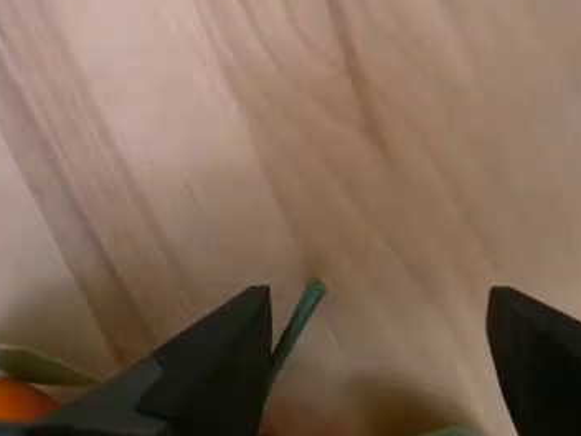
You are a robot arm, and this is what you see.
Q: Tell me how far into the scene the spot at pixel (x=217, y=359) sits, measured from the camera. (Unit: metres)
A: Around 0.075 metres.
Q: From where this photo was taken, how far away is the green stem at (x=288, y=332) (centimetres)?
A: Around 11.6 centimetres.
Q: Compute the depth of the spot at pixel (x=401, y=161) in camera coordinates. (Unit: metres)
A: Around 0.108 metres.
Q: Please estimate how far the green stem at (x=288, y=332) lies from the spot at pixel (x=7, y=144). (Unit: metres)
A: Around 0.069 metres.
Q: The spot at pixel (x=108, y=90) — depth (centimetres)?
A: Around 10.9 centimetres.
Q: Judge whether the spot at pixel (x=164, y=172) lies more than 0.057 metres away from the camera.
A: Yes.
